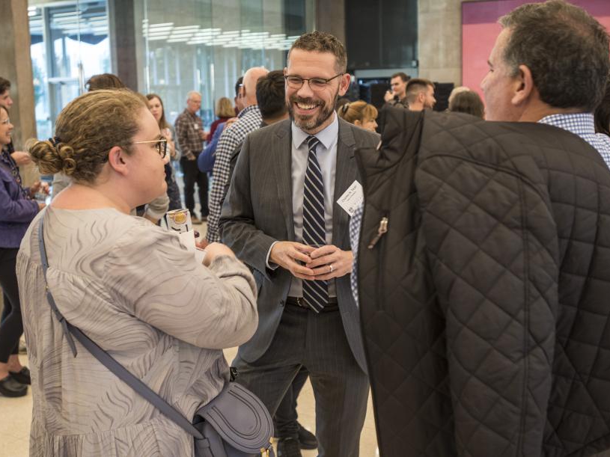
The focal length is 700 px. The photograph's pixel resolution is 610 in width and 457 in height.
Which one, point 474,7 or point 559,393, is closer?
point 559,393

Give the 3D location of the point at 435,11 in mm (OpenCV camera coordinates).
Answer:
(2661, -4409, 14184)

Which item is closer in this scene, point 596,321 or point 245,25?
point 596,321

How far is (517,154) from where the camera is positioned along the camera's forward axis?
1.26 m

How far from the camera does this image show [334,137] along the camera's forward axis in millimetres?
2514

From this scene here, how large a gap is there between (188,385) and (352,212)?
989 mm

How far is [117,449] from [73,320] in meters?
0.30

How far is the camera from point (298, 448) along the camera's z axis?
3.29 meters

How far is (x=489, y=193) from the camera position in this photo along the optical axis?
1.24 m

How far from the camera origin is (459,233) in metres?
1.23

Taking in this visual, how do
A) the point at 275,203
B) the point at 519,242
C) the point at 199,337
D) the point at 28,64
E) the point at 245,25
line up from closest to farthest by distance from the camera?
the point at 519,242 < the point at 199,337 < the point at 275,203 < the point at 28,64 < the point at 245,25

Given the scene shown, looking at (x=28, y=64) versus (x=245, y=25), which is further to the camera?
(x=245, y=25)

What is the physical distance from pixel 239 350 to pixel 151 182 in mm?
1116

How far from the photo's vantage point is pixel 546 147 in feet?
4.23

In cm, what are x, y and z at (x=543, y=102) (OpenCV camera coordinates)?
(46, -24, 135)

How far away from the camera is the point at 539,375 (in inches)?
47.8

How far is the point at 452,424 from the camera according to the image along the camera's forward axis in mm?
1380

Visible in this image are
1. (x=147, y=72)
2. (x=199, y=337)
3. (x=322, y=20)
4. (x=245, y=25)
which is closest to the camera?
(x=199, y=337)

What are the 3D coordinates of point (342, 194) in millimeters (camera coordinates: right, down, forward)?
(130, -120, 2426)

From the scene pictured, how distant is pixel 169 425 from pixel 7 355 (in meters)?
3.08

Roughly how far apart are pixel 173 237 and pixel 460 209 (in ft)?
2.12

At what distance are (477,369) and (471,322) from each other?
0.27 ft

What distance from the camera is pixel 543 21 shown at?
1.31 m
